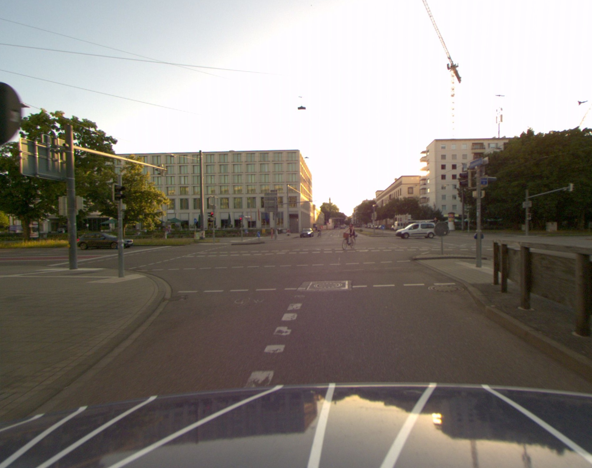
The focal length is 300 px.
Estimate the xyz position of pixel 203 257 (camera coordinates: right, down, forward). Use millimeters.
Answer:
(-5420, 1426, 18998)

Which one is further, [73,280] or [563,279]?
[73,280]

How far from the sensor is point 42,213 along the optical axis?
43.3m

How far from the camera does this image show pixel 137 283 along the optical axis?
1043 cm

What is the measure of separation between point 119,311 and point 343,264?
316 inches

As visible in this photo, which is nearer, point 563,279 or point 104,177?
point 563,279

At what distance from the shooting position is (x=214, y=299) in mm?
7502

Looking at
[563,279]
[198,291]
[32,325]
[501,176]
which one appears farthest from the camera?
[501,176]

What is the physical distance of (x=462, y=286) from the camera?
6.95 m

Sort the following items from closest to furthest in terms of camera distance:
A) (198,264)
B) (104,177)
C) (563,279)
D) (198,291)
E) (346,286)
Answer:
(563,279)
(346,286)
(198,291)
(198,264)
(104,177)

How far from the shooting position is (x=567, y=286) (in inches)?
132

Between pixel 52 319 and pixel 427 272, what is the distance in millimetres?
9394

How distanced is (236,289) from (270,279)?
4.99 ft

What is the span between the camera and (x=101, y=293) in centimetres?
880

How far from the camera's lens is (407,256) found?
46.2ft

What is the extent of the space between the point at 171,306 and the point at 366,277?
5.38 metres

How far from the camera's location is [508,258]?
5366mm

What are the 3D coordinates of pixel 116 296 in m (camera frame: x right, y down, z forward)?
(-4.49, 1.61, 8.29)

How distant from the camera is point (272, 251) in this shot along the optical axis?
20866 millimetres

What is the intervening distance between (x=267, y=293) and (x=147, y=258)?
1490cm

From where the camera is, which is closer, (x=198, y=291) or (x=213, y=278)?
(x=198, y=291)

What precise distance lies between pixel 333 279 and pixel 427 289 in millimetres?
2941

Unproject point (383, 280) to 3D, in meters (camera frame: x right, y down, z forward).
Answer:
(2.60, 1.36, 8.42)
